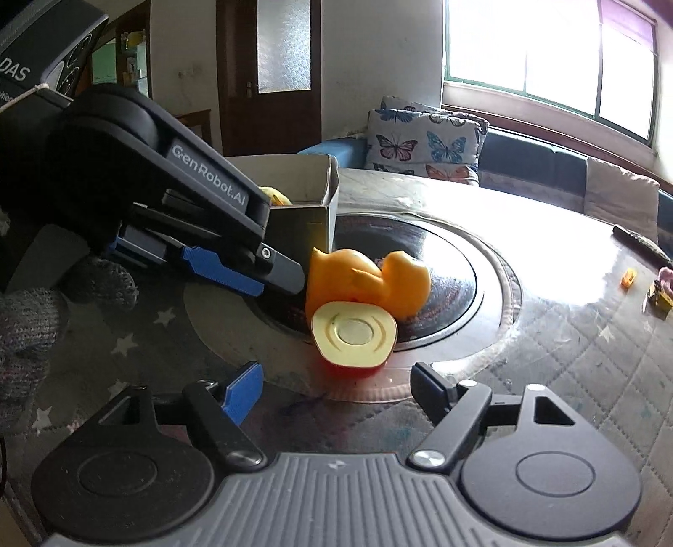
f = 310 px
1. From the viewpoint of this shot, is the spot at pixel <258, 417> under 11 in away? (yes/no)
Yes
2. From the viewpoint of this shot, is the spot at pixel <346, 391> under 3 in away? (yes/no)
No
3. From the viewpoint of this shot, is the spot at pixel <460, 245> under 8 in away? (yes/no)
No
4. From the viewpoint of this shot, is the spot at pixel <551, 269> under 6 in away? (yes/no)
No
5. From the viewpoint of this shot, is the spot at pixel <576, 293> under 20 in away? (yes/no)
Yes
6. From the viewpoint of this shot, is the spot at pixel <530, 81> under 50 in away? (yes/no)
No
